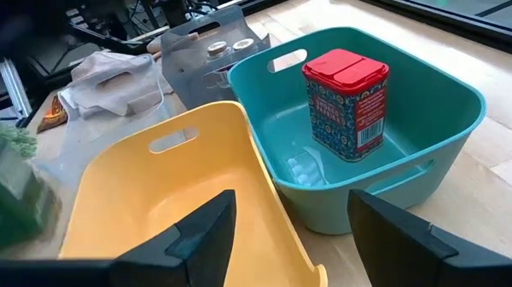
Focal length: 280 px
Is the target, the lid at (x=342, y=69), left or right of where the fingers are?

right

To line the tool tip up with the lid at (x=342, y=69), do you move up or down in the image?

up

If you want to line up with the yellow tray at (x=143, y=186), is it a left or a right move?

left

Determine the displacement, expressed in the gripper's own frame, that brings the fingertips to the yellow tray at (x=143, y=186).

139 mm to the left, 77 mm down and 163 mm forward

